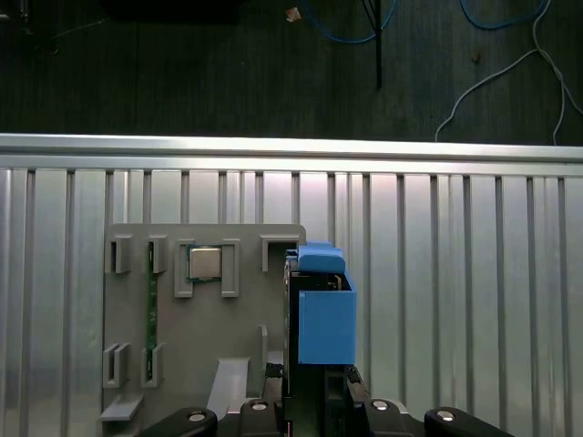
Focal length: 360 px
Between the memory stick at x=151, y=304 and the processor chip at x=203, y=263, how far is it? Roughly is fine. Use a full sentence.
Measured point to point, the processor chip at x=203, y=263 and the memory stick at x=151, y=304 are 6 centimeters apart.
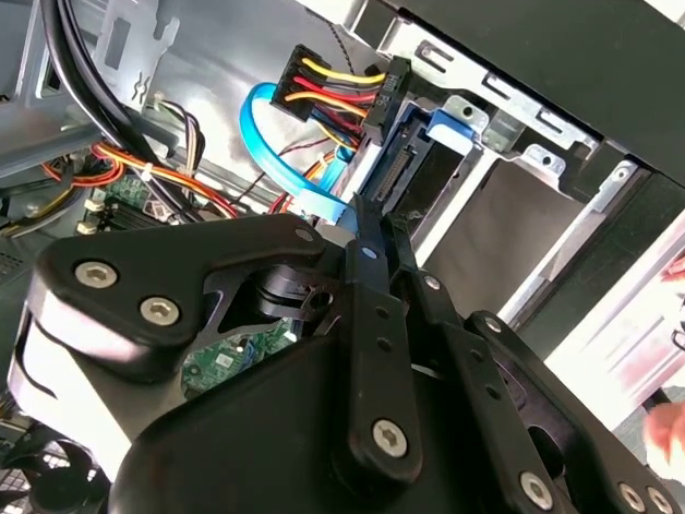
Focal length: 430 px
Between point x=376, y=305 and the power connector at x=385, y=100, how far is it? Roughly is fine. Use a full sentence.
Measured point to point, the power connector at x=385, y=100 and point x=376, y=305 are 7 centimeters apart.
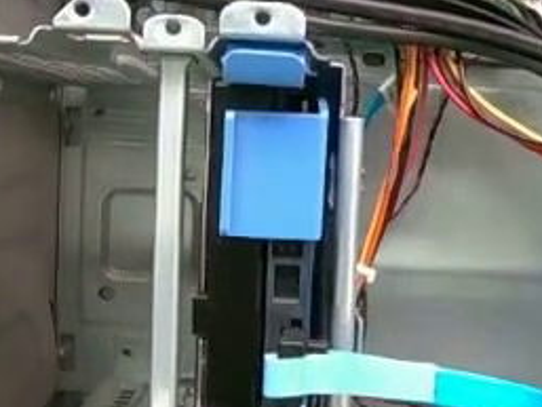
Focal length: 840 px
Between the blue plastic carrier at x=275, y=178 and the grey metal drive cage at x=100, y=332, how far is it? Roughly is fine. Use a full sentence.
Measured point to point, the grey metal drive cage at x=100, y=332 and the blue plastic carrier at x=275, y=178 are 18 centimeters apart.
